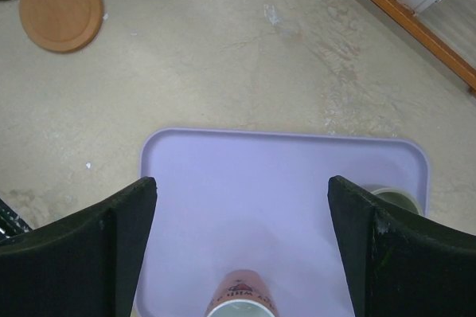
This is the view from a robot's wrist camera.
### How much more must the gripper move forward for its fingers to be level with the tray @ (x=243, y=204)? Give it in cm. Round it. Leave out the unit.
9

